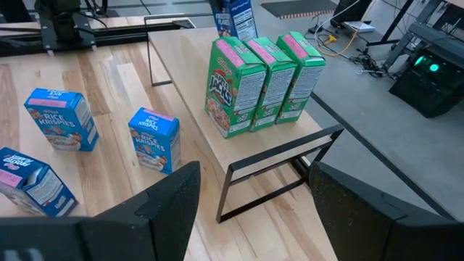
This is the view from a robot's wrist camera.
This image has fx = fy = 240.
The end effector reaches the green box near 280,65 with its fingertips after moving 4.6 cm right, 3.0 cm up and 21.0 cm forward.
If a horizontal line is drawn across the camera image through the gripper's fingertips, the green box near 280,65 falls above it.
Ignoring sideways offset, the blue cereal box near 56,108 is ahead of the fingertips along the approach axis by 27.1 cm.
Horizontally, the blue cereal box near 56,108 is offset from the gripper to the left.
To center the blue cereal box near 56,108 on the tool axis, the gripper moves 30.1 cm left and 4.1 cm down.
